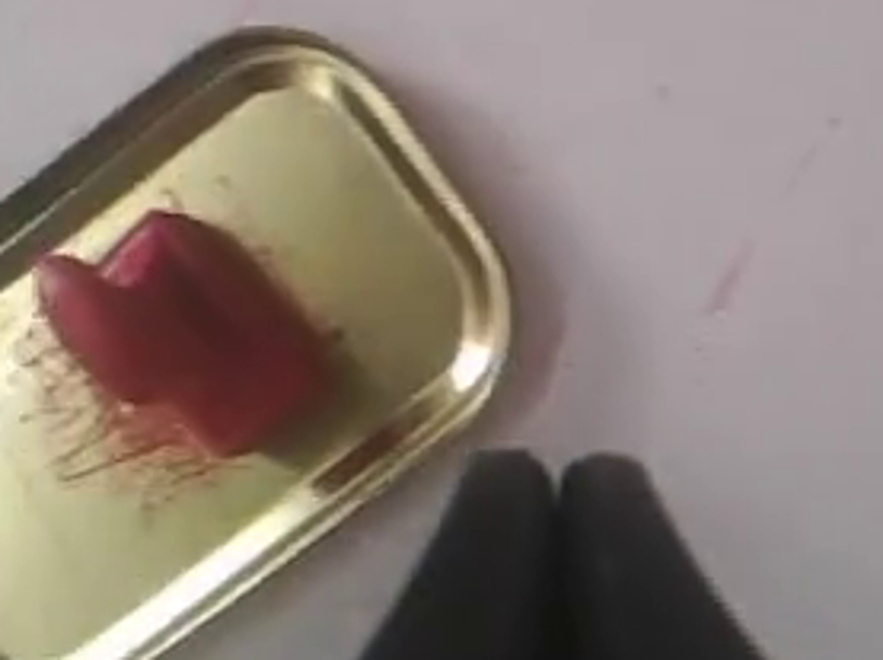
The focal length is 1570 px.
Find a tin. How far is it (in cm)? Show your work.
Pixel: (27, 537)
Edge pixels: (6, 202), (289, 564)
Span in the image = sqrt((289 - 6)**2 + (564 - 202)**2) = 459 px
Real span ~ 8.7 cm
Distance from the camera = focal length * real span / span in the image = 1570 * 8.7 / 459 = 29.8 cm
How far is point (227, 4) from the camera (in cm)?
30.1
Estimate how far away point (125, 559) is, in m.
0.290
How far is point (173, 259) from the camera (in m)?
0.273
